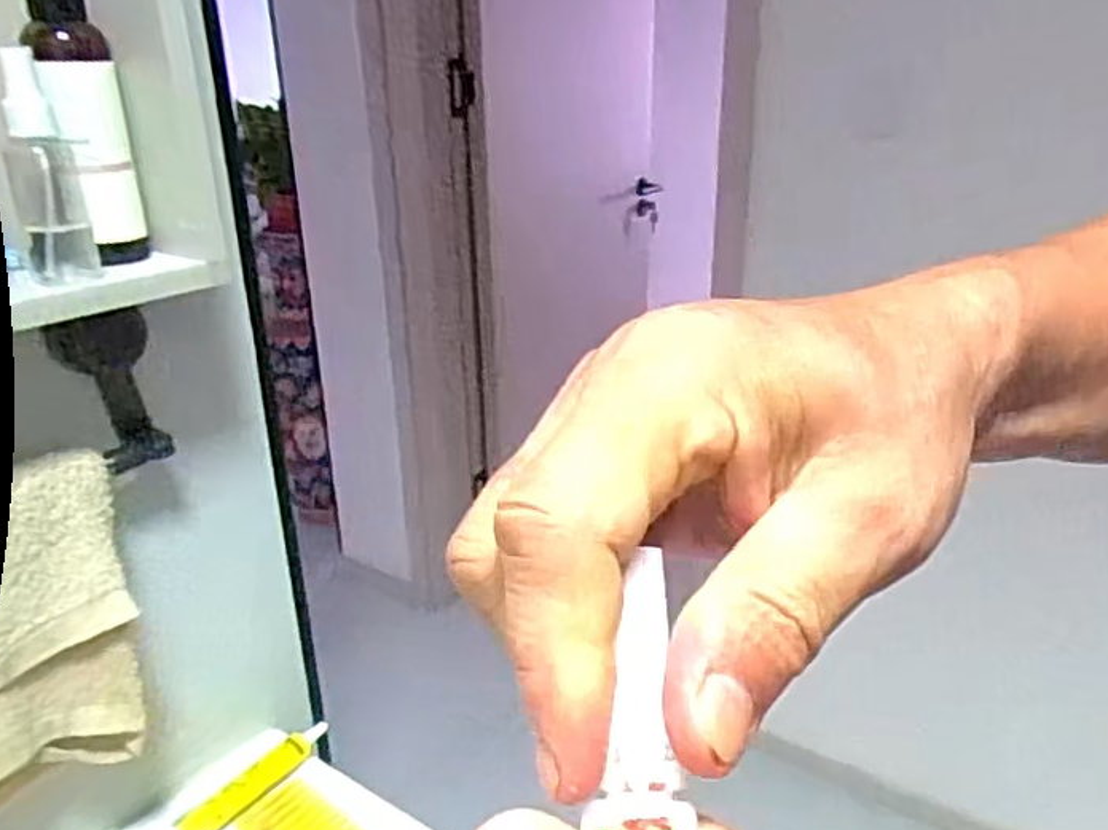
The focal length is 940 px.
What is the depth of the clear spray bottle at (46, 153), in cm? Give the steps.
Edges: (9, 45), (68, 279)
Physical span: about 12.4 cm
Span in pixels = sqrt((68 - 9)^2 + (279 - 45)^2) = 241 px
Distance from the camera = focal length * physical span / span in pixels = 940 * 12.4 / 241 = 48.4 cm
